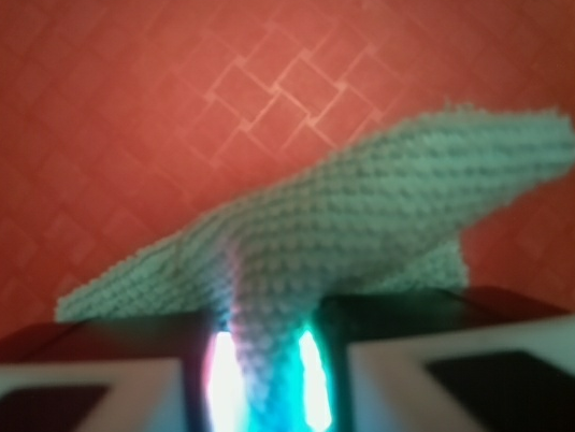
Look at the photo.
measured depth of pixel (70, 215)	6.7cm
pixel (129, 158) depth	6.7cm
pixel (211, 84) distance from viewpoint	6.7cm
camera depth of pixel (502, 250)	7.1cm
